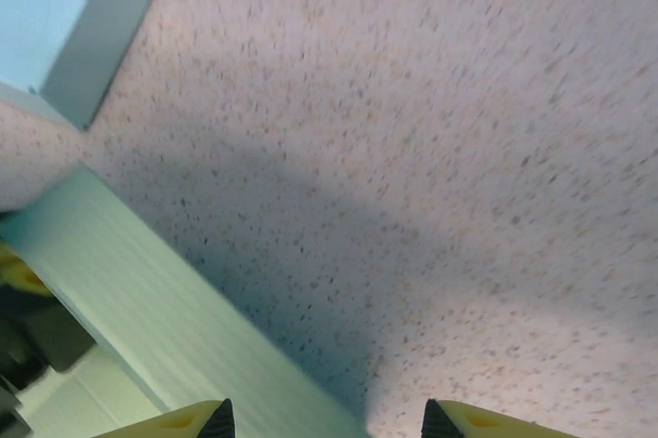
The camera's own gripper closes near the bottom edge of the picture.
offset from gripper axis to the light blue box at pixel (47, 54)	Left: 0.161 meters, up: 0.074 meters.
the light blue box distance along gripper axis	0.202 meters.
